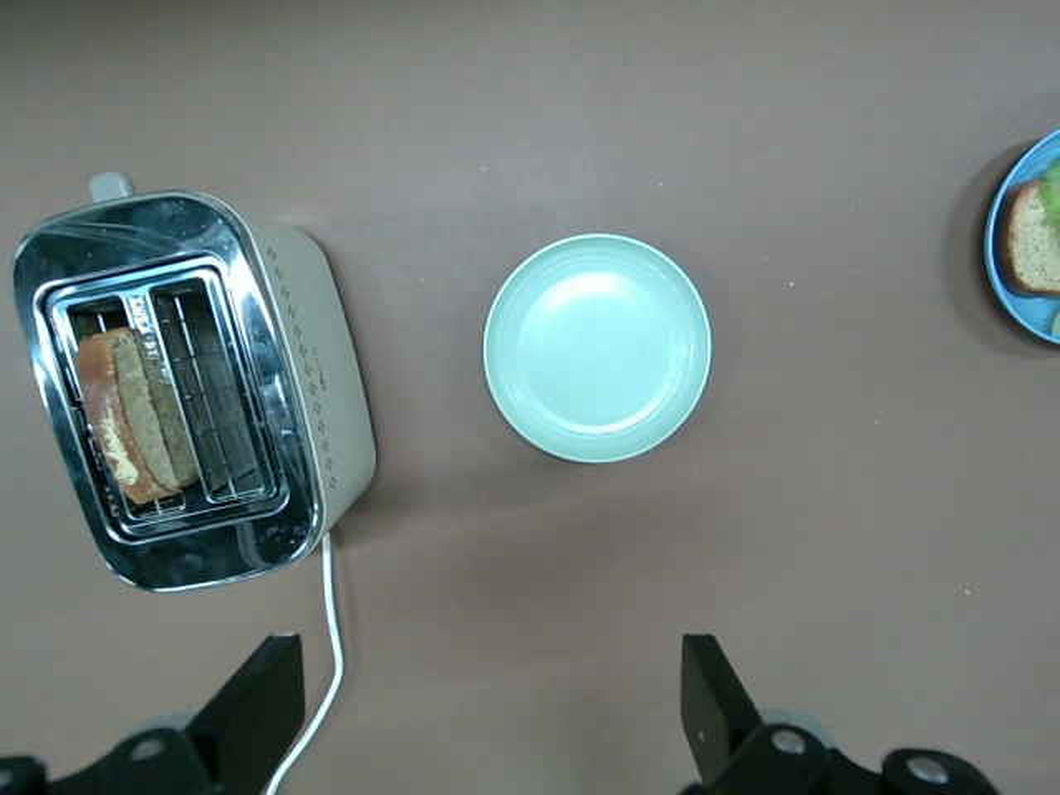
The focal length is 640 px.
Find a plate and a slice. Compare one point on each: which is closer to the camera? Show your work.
Plate: pixel (598, 327), depth ≈ 57.2 cm
Slice: pixel (130, 401), depth ≈ 36.1 cm
Compare the depths: 36.1 < 57.2
Answer: slice
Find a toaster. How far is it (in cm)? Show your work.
Location: (226, 290)
Opposite edges: (143, 194), (260, 574)
Size in the image = √((260 − 143)² + (574 − 194)²) = 398 px
Physical size ≈ 24.5 cm
Depth = focal length × physical size / size in the image = 640 × 24.5 / 398 = 39.4 cm
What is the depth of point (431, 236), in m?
0.566
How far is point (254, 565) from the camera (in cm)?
41.4
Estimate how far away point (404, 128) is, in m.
0.553
